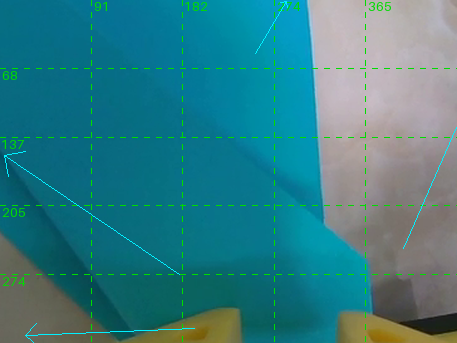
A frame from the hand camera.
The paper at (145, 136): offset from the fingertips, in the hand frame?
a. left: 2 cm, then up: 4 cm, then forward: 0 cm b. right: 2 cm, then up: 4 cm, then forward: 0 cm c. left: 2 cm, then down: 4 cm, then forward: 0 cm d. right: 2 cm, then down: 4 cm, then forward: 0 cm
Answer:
a
